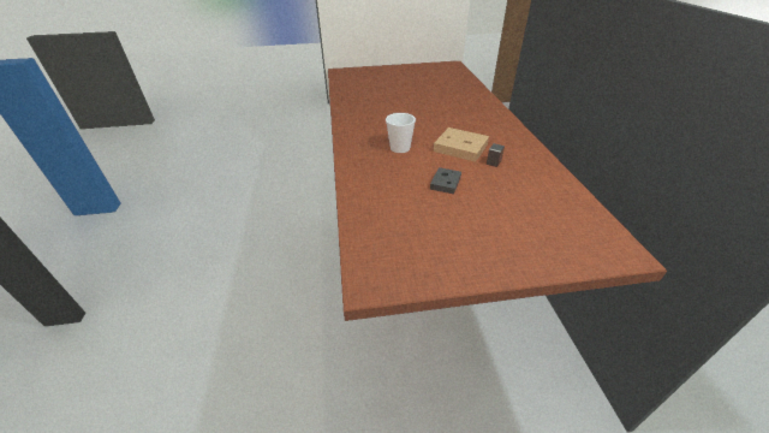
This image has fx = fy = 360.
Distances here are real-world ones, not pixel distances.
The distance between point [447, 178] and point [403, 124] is 0.234 meters.
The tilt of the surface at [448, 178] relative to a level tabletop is 3°.
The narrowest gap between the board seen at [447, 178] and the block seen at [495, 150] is 0.093 meters.
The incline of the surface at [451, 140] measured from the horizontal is 1°.
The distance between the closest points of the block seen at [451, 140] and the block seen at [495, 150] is 0.027 meters.
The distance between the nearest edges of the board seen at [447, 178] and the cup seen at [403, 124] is 0.126 meters.
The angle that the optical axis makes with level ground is 40°.
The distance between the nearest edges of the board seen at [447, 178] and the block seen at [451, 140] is 0.086 meters.
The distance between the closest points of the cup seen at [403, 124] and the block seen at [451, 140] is 0.061 meters.
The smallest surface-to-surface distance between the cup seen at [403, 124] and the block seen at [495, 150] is 0.200 meters.
